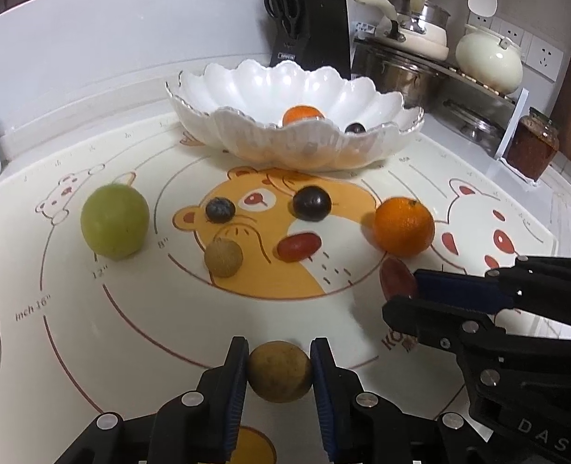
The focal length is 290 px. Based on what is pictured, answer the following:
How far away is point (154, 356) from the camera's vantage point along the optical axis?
129mm

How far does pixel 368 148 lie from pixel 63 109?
0.436 metres

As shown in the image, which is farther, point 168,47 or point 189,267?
point 168,47

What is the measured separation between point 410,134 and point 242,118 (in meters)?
0.155

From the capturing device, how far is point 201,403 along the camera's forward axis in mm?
70

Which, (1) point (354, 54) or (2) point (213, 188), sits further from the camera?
(1) point (354, 54)

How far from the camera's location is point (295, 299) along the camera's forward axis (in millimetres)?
167

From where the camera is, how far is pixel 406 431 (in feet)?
0.188

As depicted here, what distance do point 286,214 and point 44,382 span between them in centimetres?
20.6

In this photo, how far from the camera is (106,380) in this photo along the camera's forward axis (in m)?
0.113

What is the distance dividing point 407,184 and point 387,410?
0.879 ft

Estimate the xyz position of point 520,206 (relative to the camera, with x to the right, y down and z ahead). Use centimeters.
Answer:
(35.1, -5.4, 32.5)

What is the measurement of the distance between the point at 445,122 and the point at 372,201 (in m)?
0.479

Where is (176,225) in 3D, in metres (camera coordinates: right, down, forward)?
(-0.080, -0.006, 0.202)

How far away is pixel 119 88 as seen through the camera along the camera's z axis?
36.9cm

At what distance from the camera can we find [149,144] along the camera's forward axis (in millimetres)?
299

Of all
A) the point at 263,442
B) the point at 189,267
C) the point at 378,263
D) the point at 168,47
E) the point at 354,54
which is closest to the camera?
the point at 263,442

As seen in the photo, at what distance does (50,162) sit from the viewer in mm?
271

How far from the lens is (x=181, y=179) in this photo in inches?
9.75

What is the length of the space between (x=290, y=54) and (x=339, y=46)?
0.332 ft

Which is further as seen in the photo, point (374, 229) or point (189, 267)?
point (374, 229)

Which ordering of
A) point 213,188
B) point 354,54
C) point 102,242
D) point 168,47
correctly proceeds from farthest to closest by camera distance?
point 354,54 → point 168,47 → point 213,188 → point 102,242

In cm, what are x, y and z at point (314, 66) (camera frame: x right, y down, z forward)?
(5.3, -30.7, 46.7)
